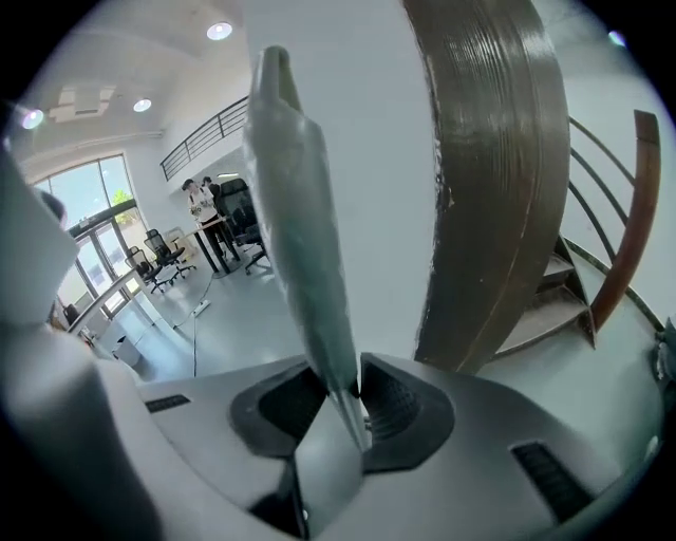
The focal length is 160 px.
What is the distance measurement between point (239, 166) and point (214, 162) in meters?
1.07

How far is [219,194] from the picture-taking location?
156.4 centimetres

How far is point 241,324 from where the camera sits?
117.2 cm

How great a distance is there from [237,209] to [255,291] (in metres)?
1.12

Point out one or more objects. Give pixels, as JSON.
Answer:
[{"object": "broom handle", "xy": [296, 210]}]

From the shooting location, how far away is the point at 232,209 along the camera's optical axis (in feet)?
5.62

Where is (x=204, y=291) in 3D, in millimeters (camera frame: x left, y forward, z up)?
(1817, 1702, -231)

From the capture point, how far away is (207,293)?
1637mm

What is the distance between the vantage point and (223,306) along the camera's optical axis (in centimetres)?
138.8

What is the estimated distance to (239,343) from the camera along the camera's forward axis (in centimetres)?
103.2

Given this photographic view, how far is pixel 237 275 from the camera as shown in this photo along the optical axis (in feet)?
6.04

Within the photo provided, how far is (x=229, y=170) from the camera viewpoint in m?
4.11

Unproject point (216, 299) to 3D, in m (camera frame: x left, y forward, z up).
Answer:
(1.426, 1.507, -0.293)

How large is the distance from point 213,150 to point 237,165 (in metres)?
1.02
